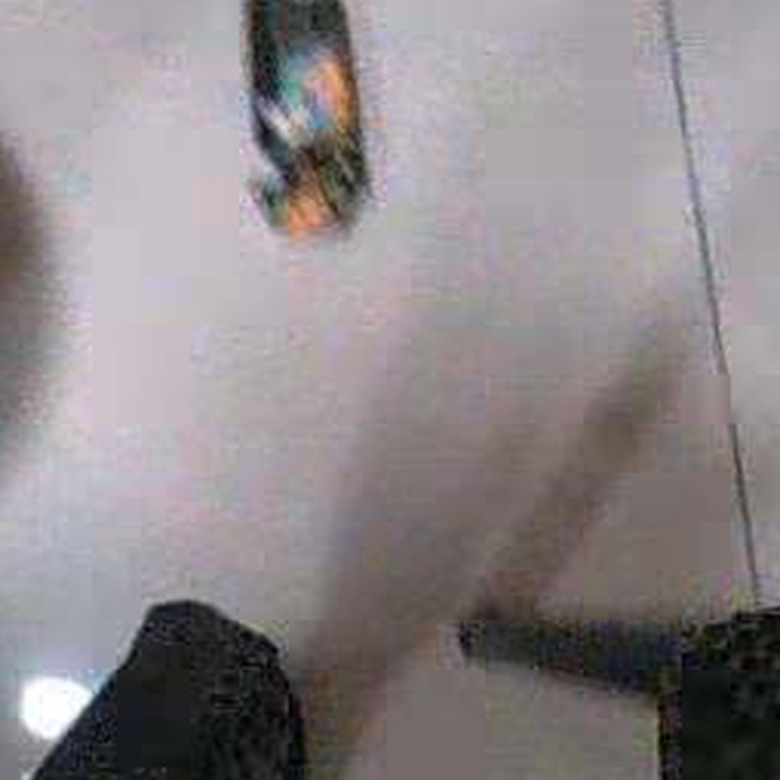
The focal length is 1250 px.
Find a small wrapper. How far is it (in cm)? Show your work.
Position in the image: (308, 105)
Edges: (250, 108), (360, 100)
Apparent size = sqrt((360 - 250)**2 + (108 - 100)**2) = 110 px
Physical size ~ 5.4 cm
Distance from the camera = focal length * physical size / apparent size = 1250 * 5.4 / 110 = 61.4 cm
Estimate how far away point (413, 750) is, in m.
0.620
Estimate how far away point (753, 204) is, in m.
0.642
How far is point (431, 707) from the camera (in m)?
0.622
